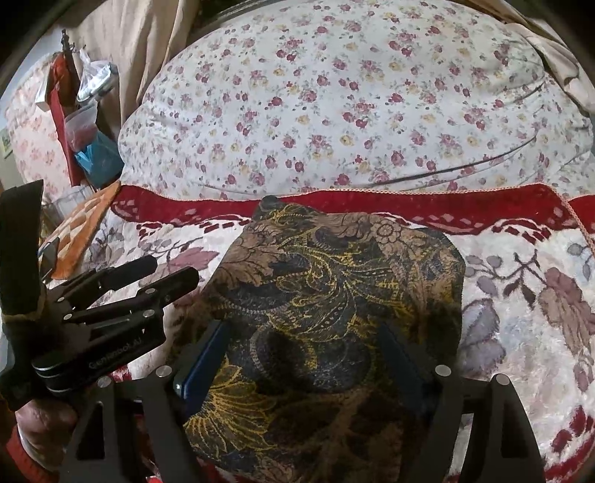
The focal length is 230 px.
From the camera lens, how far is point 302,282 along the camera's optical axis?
192 millimetres

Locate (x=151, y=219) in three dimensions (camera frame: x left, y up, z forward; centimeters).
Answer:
(40.7, 12.1, 53.2)

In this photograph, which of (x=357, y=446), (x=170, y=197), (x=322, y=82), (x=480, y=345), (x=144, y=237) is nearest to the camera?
(x=357, y=446)

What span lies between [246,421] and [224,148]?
54.9cm

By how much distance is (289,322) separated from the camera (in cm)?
16.7

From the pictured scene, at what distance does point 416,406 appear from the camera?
6.2 cm

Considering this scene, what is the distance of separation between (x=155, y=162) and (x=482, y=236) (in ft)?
2.77

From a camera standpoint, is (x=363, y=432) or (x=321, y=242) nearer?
(x=363, y=432)

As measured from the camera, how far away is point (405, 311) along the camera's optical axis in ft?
0.48

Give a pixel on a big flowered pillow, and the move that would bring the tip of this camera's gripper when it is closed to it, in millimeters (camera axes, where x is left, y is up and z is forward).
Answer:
(335, 93), offset (-74, 388, 246)

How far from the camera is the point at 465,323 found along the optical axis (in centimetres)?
16.7

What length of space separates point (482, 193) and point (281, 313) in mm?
425

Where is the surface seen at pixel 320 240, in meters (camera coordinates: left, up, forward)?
(-0.021, 0.023, 0.223)

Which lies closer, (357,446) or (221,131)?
(357,446)

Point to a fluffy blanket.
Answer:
(521, 316)

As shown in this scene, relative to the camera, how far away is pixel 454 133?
1.029ft

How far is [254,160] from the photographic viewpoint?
467 millimetres

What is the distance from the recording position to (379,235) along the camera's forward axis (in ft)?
0.68

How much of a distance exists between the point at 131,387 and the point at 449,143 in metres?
0.51
